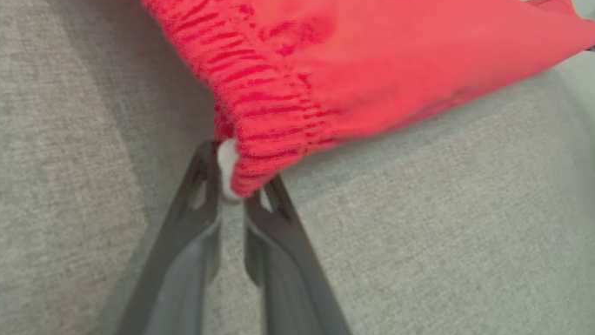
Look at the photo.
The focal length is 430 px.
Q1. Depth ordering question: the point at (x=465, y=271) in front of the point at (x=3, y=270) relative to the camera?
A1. no

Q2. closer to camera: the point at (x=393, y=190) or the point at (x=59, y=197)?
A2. the point at (x=59, y=197)

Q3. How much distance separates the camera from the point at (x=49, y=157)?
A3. 8.5 cm

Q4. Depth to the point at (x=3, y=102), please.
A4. 8.3 cm

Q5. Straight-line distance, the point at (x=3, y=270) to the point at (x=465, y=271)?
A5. 14.6 cm

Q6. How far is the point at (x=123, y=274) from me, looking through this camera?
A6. 8.7 cm

